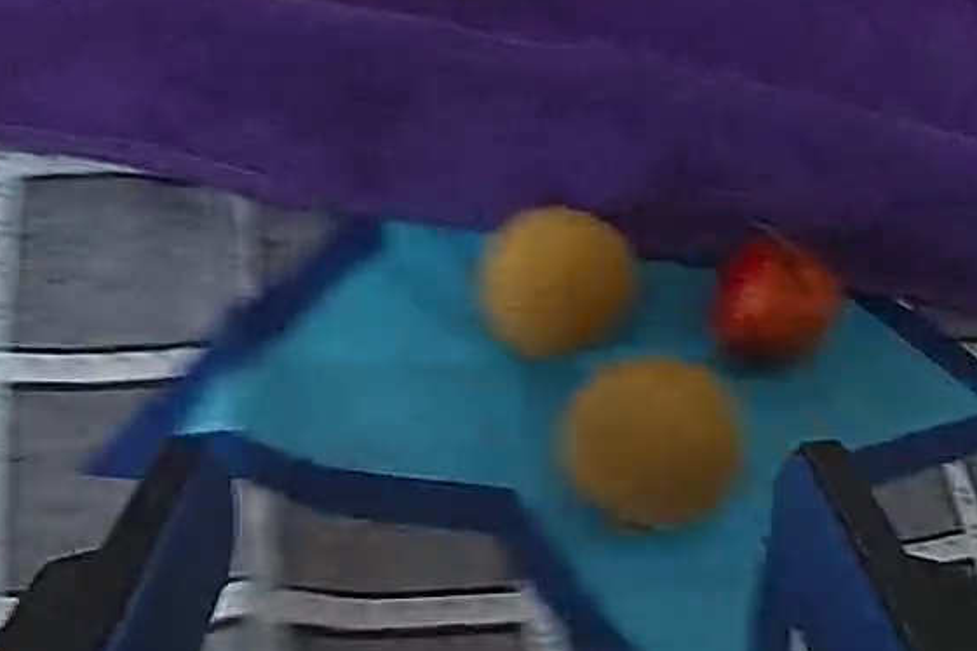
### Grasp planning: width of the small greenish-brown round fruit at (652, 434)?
Best guess: 27 millimeters.

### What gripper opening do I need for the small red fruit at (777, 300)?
Maybe 21 millimeters.

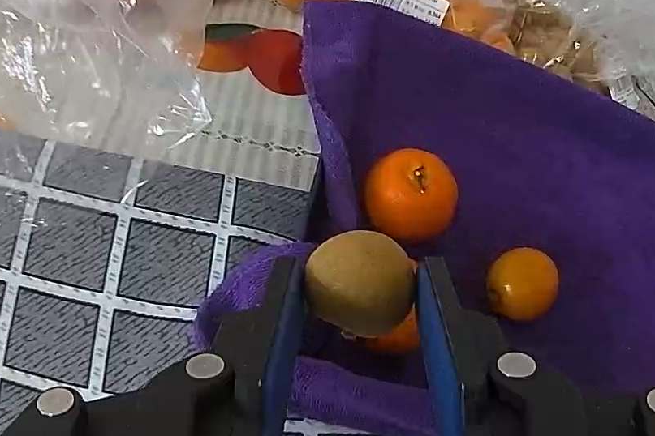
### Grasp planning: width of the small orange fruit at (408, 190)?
Best guess: 41 millimeters.

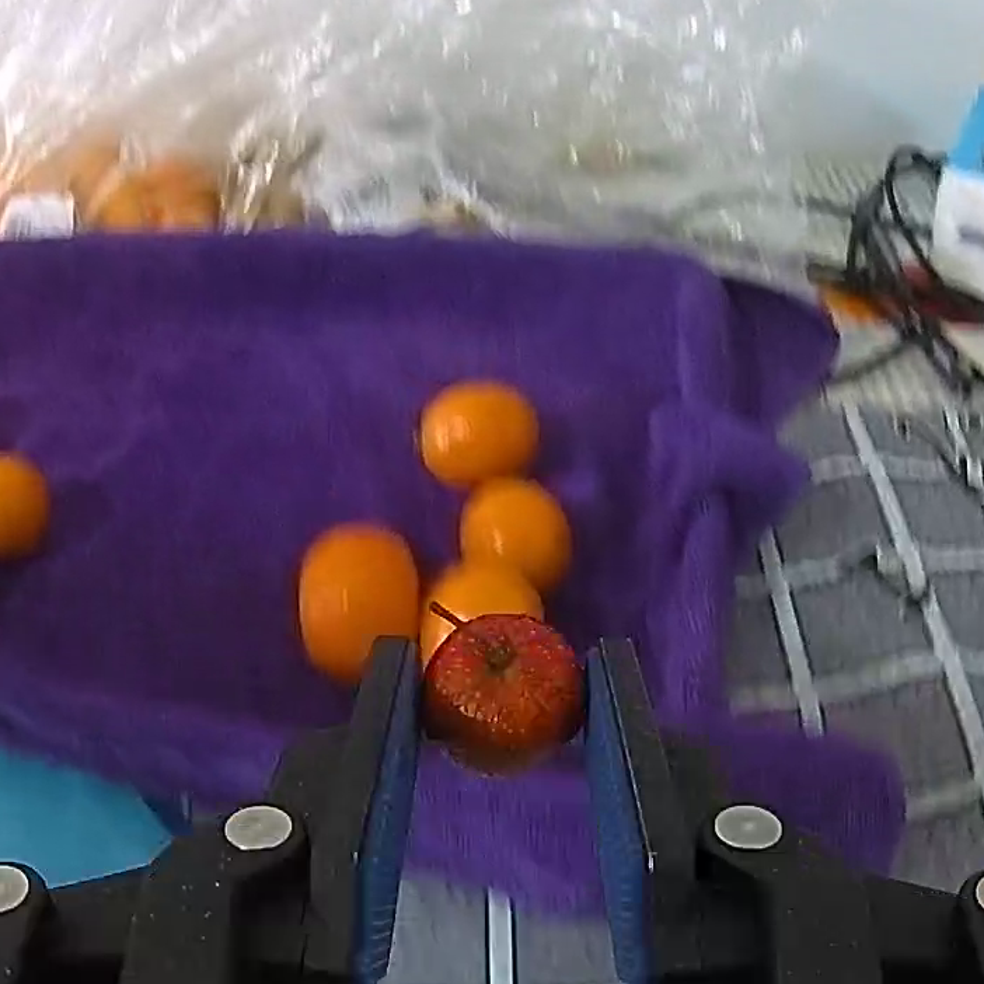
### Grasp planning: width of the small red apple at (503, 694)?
Best guess: 20 millimeters.

